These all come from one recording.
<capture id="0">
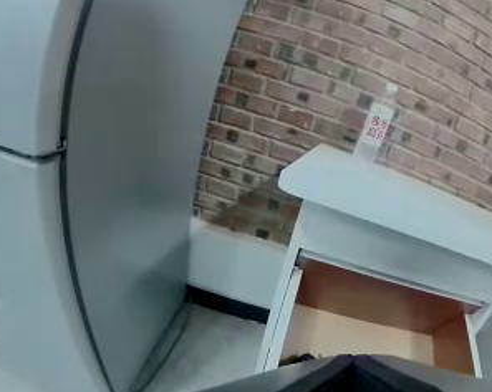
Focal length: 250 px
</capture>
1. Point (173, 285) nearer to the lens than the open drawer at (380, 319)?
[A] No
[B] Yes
[A]
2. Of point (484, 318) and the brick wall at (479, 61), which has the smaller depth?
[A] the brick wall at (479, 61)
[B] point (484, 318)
[B]
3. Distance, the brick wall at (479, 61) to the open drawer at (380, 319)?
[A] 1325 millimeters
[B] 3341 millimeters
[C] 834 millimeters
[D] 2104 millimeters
[C]
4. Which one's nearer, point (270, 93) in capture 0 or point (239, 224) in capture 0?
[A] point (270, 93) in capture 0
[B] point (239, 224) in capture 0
[A]
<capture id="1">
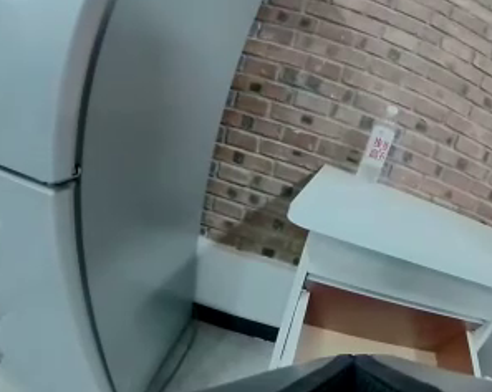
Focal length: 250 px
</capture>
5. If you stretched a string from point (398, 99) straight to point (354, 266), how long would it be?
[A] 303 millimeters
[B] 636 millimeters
[B]
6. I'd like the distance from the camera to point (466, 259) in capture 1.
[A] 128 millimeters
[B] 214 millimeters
[B]
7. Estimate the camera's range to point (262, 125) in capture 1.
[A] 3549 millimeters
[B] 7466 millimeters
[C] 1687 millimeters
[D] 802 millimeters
[D]
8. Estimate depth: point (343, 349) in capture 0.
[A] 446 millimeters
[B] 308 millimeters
[B]
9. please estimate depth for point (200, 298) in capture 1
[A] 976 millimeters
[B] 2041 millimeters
[A]
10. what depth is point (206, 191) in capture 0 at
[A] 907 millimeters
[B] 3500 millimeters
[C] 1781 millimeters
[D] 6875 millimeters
[A]
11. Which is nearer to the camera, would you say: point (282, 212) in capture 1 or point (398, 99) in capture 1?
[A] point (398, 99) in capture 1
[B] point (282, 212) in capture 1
[A]
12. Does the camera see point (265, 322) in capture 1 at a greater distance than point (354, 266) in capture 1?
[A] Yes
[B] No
[A]
